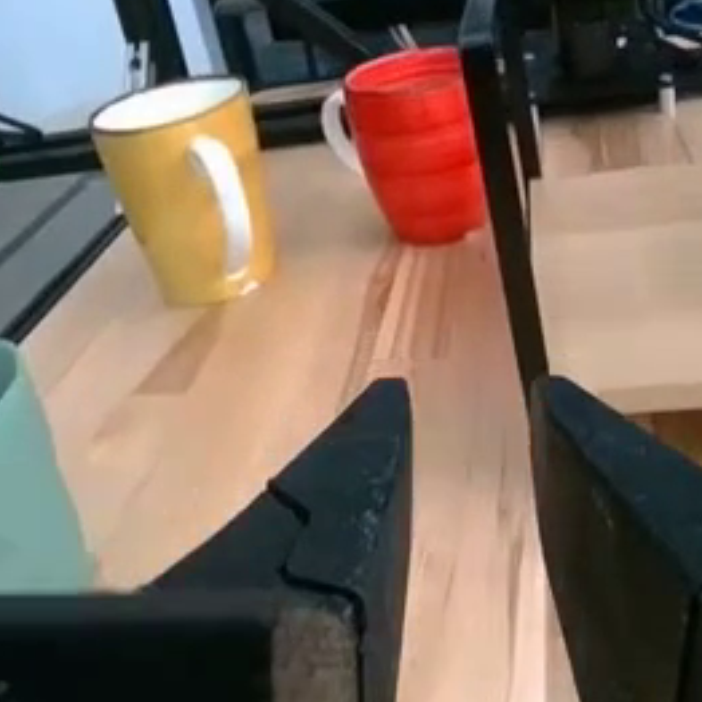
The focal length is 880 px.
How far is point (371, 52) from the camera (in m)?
0.709
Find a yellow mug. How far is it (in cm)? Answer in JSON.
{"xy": [172, 132], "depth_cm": 46.4}
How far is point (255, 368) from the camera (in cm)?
45.9
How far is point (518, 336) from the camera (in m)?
0.309
